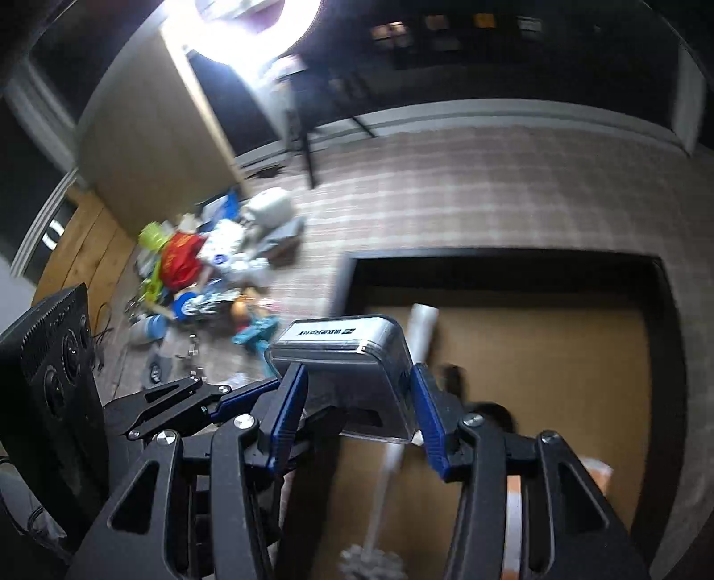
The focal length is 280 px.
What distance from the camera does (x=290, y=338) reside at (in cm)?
12.7

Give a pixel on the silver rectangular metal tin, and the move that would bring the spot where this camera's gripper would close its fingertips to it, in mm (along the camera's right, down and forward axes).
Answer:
[352,370], offset (-3, -8, -23)

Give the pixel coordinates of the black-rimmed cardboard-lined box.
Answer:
[660,285]

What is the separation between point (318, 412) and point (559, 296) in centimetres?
22.7

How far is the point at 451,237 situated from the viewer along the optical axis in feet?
0.91

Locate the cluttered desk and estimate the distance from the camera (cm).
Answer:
[512, 169], 29.1 cm

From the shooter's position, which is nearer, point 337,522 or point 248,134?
point 337,522

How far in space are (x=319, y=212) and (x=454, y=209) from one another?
0.601 ft

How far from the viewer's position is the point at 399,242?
0.30 m

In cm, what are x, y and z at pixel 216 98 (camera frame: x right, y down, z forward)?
(-29.4, -41.4, 40.4)

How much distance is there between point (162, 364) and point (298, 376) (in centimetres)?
36.7

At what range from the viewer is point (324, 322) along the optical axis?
12.8 cm

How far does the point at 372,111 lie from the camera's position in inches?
17.04

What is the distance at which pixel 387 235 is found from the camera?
307 millimetres

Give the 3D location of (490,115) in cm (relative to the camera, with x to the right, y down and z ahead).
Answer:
(22.8, -31.4, 35.7)

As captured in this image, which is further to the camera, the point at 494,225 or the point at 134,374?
the point at 134,374

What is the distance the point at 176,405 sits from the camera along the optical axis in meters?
0.12

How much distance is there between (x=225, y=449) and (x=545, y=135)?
1.664 feet

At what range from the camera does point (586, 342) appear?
0.18 metres
